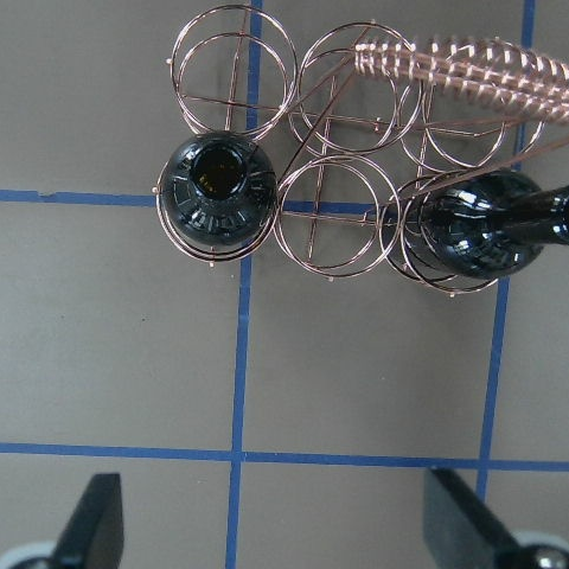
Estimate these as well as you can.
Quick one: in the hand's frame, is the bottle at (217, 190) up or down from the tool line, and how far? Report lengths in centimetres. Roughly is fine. Up 9 cm.
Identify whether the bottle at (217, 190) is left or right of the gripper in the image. Left.
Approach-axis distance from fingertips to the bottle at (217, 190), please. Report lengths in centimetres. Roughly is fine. 9 cm.
